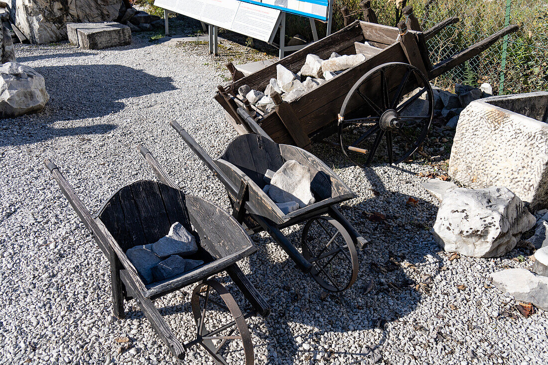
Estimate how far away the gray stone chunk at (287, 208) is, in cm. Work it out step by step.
Opposite edges: (278, 207), (299, 205)
True size ≈ 15.7 cm
Size in pixels = √((299 − 278)² + (207 − 205)²) = 21 px
Focal length ≈ 400 px
Depth = focal length × true size / size in pixels = 400 × 15.7 / 21 = 299.0 cm
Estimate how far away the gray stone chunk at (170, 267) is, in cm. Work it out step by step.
Opposite edges: (152, 273), (185, 261)
True size ≈ 22.8 cm
Size in pixels = √((185 − 152)² + (273 − 261)²) = 35 px
Depth = focal length × true size / size in pixels = 400 × 22.8 / 35 = 260.6 cm
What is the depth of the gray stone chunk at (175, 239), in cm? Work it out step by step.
Opposite edges: (160, 257), (187, 230)
True size ≈ 26.4 cm
Size in pixels = √((187 − 160)² + (257 − 230)²) = 38 px
Depth = focal length × true size / size in pixels = 400 × 26.4 / 38 = 277.9 cm
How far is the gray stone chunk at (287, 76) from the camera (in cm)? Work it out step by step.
Opposite edges: (281, 64), (281, 86)
True size ≈ 25.7 cm
Size in pixels = 86 − 64 = 22 px
Depth = focal length × true size / size in pixels = 400 × 25.7 / 22 = 467.3 cm
